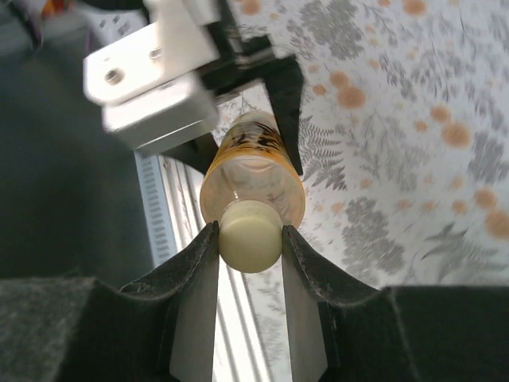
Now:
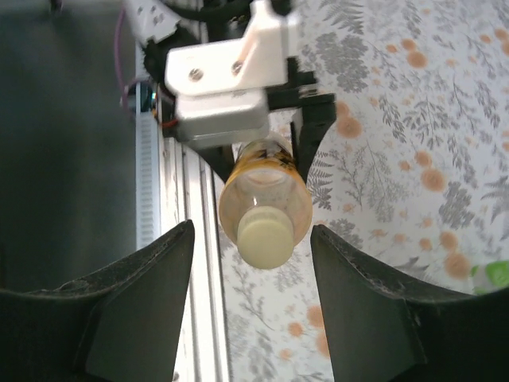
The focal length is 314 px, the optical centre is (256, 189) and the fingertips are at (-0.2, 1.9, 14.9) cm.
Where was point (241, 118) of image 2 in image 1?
[178, 113]
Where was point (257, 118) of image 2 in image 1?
[197, 108]
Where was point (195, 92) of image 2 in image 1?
[119, 96]
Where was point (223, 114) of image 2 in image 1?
[155, 114]
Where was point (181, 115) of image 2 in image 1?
[111, 127]
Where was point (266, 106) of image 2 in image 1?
[204, 90]
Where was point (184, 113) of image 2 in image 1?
[114, 124]
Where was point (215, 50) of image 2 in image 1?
[130, 42]
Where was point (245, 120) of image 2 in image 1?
[184, 114]
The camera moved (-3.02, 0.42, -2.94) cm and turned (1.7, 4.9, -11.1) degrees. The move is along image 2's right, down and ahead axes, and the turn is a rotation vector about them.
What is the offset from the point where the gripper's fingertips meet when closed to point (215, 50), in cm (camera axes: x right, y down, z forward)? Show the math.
Match in image 1: (130, 42)
Lens distortion: small
Without the rotation = (130, 42) rotated by (-1.7, -4.9, 11.1) degrees = (131, 24)
Disparity in x = 131 - 215 = -84 px
Pixels from centre = 131 - 256 = -125 px
Depth = (focal length · move right - pixels from centre · move ahead) / disparity = (314 · (-3.02) - (-125) · (-2.94)) / (-84) = (-948.28 - 367.5) / (-84) = -1315.78 / (-84) = 15.7 cm
Right of the camera = (x - centre x) · depth / focal length = (215 - 256) · 15.7 / 314 = -2.0 cm
Down from the camera = (y - centre y) · depth / focal length = (50 - 189) · 15.7 / 314 = -6.9 cm
Offset = (right, down, depth) - fingertips = (-2.0, -6.9, 15.7) - (-0.2, 1.9, 14.9) = (-1.8, -8.8, 0.8) cm
Between the fingers? no
